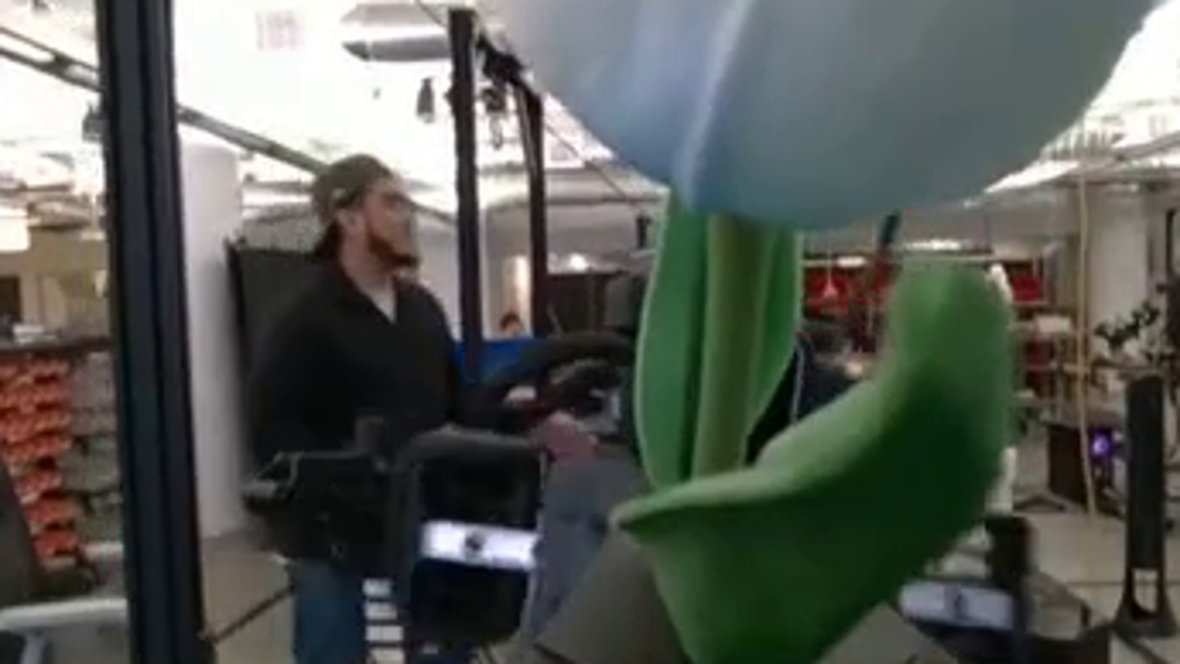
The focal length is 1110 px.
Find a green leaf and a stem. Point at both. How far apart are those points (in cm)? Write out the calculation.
Green leaf: at (791, 542), depth ≈ 7.2 cm
Stem: at (737, 272), depth ≈ 8.9 cm
Difference in the image plane ≈ 1.9 cm
Depth difference = 8.9 - 7.2 = 1.7 cm
Total distance = sqrt(difference in the image plane^2 + depth difference^2) = sqrt(1.9^2 + 1.7^2) = 2.5 cm
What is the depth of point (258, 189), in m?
5.24
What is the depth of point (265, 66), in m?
5.11
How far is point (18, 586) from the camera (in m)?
2.31
